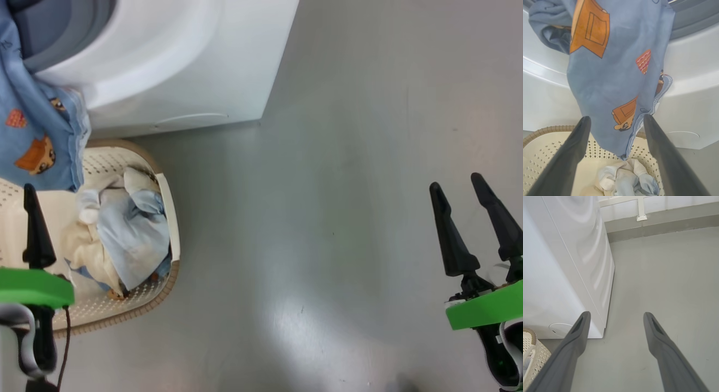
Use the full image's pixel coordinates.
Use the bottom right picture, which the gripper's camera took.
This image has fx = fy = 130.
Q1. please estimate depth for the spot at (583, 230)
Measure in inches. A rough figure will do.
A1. approx. 13 inches

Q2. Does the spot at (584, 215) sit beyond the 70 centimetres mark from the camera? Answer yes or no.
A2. no

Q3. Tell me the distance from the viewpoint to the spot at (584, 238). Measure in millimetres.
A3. approx. 343 millimetres

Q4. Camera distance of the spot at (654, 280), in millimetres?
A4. approx. 610 millimetres

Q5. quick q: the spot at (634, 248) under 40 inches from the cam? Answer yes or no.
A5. yes

